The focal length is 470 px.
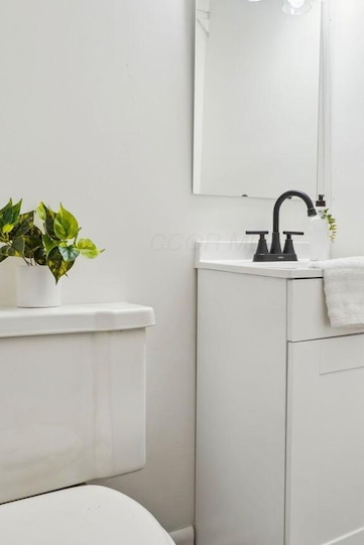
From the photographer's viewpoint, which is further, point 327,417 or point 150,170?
point 150,170

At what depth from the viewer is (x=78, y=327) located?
1030 millimetres

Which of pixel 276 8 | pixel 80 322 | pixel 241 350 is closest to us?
pixel 80 322

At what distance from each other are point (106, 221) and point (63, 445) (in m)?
0.57

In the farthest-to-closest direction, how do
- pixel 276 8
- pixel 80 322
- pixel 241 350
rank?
pixel 276 8, pixel 241 350, pixel 80 322

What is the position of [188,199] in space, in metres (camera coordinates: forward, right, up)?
(1.41, 0.02, 0.22)

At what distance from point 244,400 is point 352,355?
291mm

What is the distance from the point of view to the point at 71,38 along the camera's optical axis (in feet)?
4.01

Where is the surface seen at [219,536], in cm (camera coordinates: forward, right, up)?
(133, 10, -71)

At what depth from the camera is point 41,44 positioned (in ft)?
3.91

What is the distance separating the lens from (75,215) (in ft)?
4.13

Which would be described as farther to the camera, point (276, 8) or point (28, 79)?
point (276, 8)

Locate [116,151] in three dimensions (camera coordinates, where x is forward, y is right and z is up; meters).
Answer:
(1.29, -0.18, 0.33)

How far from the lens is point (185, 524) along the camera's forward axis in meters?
1.46

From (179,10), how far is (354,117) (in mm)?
680

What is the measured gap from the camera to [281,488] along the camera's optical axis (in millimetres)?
1077

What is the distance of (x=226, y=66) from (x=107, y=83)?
397 mm

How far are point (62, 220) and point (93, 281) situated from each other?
255 mm

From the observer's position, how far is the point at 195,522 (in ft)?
4.83

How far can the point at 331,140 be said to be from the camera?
1.66 meters

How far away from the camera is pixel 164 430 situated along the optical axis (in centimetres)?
142

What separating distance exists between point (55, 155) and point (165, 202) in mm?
330

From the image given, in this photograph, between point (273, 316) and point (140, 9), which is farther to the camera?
point (140, 9)
